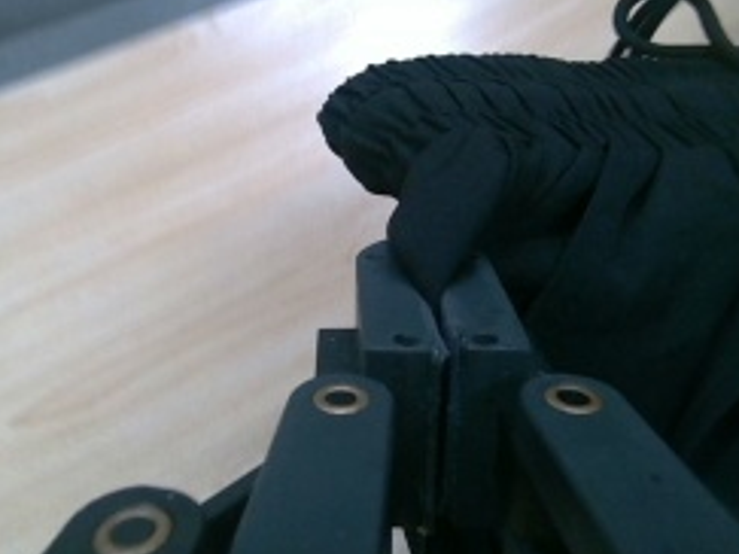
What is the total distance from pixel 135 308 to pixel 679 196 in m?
0.179

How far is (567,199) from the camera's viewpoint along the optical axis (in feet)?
0.481

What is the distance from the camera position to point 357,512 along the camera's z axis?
0.184 feet

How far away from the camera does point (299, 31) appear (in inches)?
13.30

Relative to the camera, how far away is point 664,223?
0.147m

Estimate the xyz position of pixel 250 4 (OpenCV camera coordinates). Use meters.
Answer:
(-0.065, -0.150, 0.355)

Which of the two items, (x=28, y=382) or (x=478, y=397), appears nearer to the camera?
(x=478, y=397)

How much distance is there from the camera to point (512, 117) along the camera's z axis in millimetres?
157

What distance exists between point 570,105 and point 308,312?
0.373 feet

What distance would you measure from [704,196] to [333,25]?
237 millimetres

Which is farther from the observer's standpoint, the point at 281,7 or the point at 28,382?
the point at 281,7

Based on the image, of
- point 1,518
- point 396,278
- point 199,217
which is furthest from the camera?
point 199,217

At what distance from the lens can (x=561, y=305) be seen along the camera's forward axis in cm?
14.6

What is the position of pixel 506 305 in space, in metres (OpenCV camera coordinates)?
(0.018, 0.004, 0.091)

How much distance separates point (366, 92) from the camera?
0.160 metres

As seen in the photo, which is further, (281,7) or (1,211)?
(281,7)

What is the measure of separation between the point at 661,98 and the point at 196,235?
168 millimetres

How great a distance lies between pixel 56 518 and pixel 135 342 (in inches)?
2.39

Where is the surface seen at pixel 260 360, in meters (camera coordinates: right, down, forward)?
(-0.037, 0.028, 0.222)

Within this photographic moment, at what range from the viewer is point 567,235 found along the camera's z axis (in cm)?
14.7

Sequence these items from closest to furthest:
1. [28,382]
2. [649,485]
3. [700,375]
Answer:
1. [649,485]
2. [700,375]
3. [28,382]

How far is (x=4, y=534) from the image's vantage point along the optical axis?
18.9 centimetres
